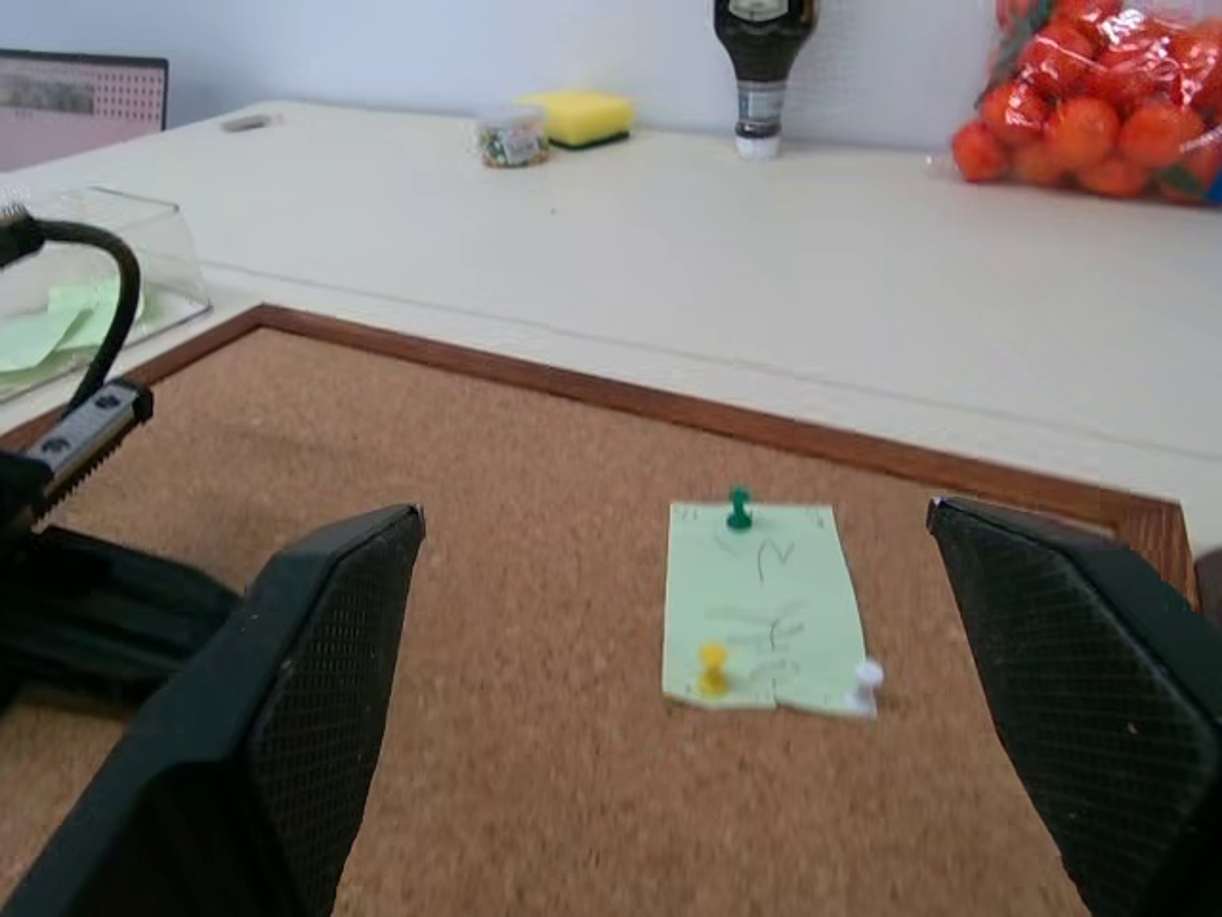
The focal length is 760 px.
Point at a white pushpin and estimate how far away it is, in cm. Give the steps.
Pixel: (867, 673)
Edge pixels: (859, 715), (872, 659)
Apparent size = sqrt((872 - 859)^2 + (715 - 659)^2) = 57 px
Real size: about 1.4 cm
Distance = focal length * real size / apparent size = 760 * 1.4 / 57 = 18.7 cm
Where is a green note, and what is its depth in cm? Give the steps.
Pixel: (760, 591)
Edge pixels: (667, 603), (858, 611)
Apparent size = sqrt((858 - 667)^2 + (611 - 603)^2) = 191 px
Real size: about 5.1 cm
Distance = focal length * real size / apparent size = 760 * 5.1 / 191 = 20.3 cm
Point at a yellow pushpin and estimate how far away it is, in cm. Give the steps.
Pixel: (715, 686)
Edge pixels: (713, 642), (713, 696)
Apparent size = 696 - 642 = 54 px
Real size: about 1.4 cm
Distance = focal length * real size / apparent size = 760 * 1.4 / 54 = 19.7 cm
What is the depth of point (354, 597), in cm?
7.6
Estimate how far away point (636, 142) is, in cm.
67.9
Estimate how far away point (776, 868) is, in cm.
14.8
